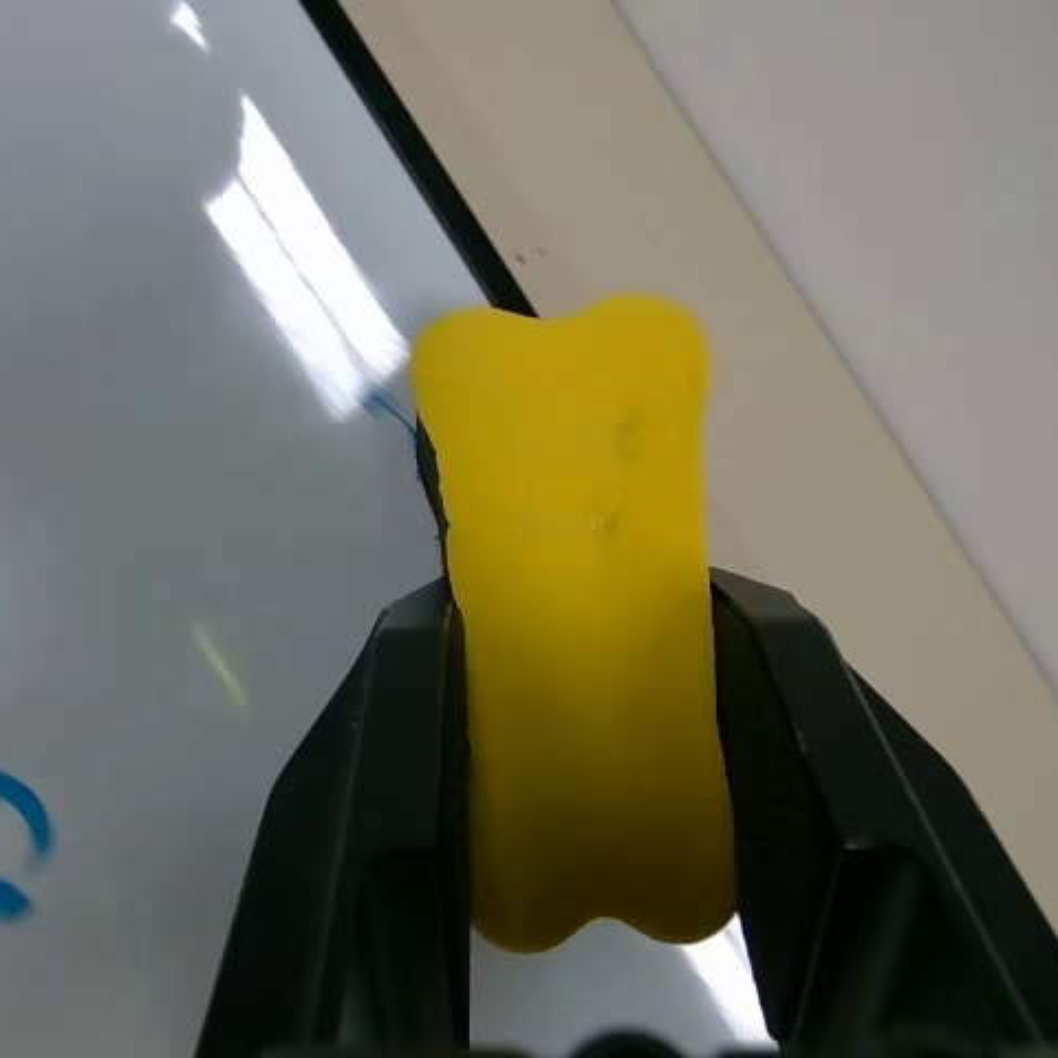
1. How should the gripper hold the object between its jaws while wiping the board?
Firmly by its long sides
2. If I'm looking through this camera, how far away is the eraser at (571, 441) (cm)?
Around 9 centimetres
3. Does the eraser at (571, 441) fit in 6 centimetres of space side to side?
Yes
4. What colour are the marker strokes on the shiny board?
Blue
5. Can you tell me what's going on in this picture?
A black gripper is holding a yellow, bone-shaped eraser in front of a glossy whiteboard with blue marker strokes, next to a beige and pale grey wall.
